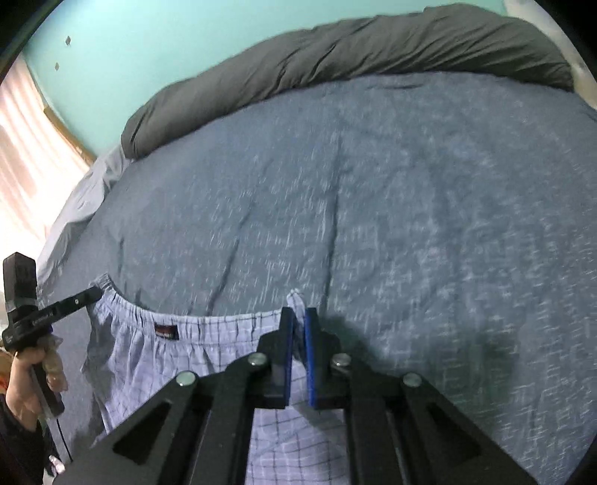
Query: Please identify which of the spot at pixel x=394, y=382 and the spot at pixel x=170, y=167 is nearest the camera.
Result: spot at pixel x=394, y=382
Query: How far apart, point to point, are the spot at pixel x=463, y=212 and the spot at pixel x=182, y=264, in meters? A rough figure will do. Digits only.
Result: 0.28
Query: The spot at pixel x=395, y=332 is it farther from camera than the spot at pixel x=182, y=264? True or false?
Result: false
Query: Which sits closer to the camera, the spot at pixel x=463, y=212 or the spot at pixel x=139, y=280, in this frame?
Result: spot at pixel x=463, y=212
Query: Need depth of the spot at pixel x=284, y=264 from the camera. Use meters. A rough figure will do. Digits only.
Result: 0.18
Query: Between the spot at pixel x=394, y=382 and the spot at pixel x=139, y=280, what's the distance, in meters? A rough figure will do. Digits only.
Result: 0.31
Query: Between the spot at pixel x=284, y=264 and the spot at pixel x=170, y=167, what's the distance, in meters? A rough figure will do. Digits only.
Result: 0.49
